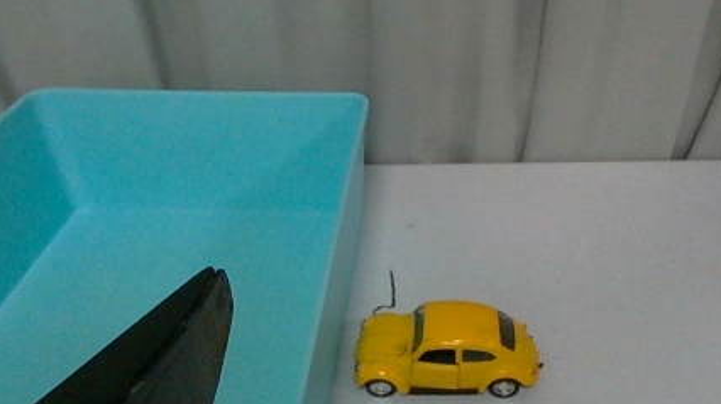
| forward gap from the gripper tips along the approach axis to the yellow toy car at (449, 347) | 0.179 metres |
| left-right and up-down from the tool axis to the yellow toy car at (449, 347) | 0.001 metres right / 0.213 metres down |
